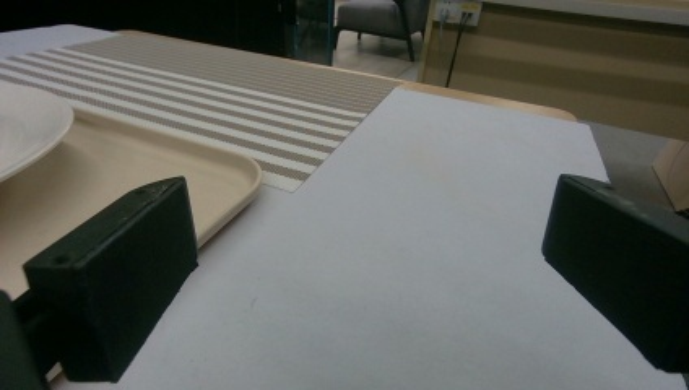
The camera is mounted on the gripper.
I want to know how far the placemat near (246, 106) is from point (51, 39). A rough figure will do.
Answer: 39 centimeters
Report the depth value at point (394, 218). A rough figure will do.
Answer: 22 centimeters
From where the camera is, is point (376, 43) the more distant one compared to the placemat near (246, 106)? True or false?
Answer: true
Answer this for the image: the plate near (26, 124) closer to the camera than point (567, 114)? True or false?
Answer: true
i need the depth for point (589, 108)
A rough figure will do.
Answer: 136 centimeters
